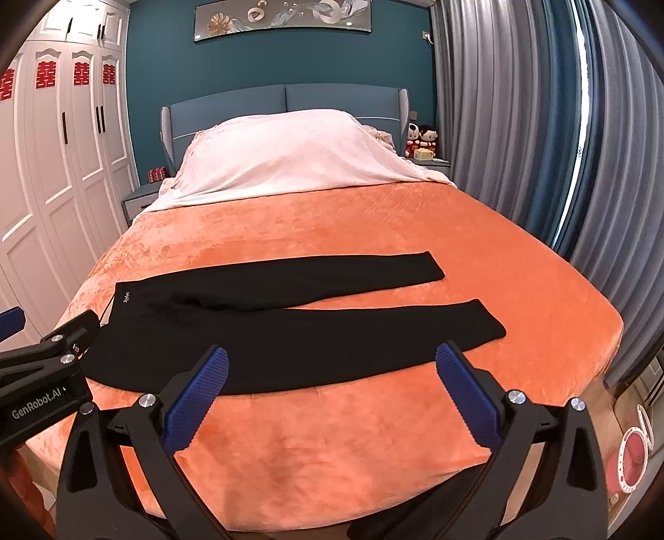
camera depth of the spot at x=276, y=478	9.3in
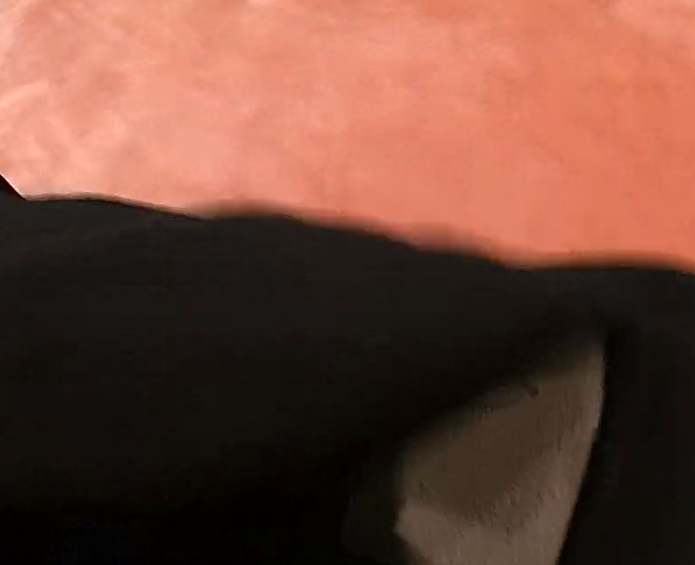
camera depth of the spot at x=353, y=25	10.2in
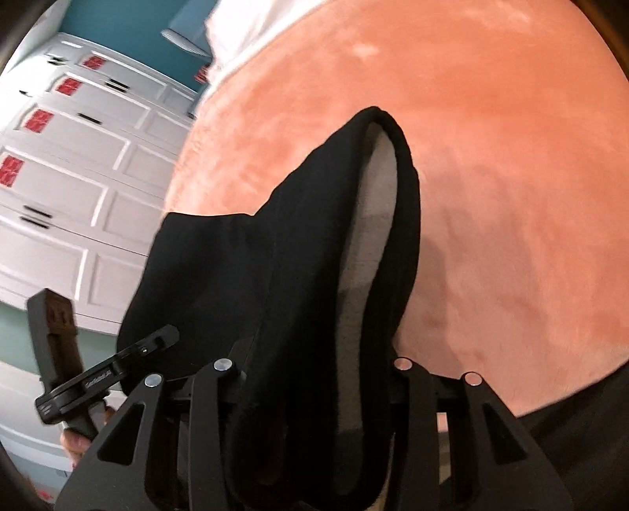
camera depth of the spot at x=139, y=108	46.6in
